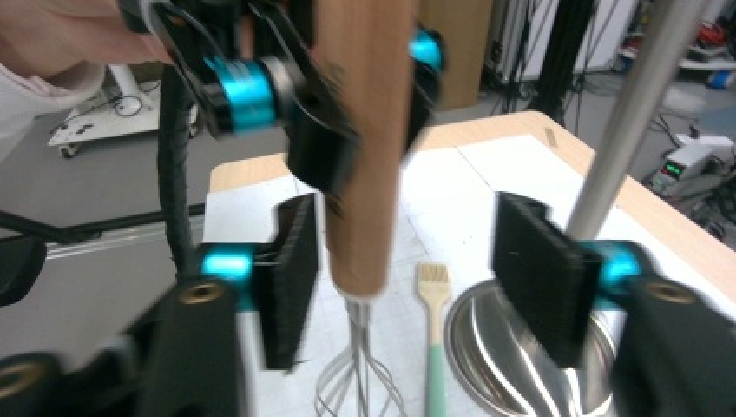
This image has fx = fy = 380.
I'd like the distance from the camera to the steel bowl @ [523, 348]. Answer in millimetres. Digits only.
320

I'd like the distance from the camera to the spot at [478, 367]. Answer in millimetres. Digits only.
313

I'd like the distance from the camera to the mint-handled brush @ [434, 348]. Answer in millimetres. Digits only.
329

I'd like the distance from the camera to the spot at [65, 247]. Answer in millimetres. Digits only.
1319

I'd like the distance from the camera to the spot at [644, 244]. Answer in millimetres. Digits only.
417

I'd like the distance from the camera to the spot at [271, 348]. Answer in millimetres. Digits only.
80

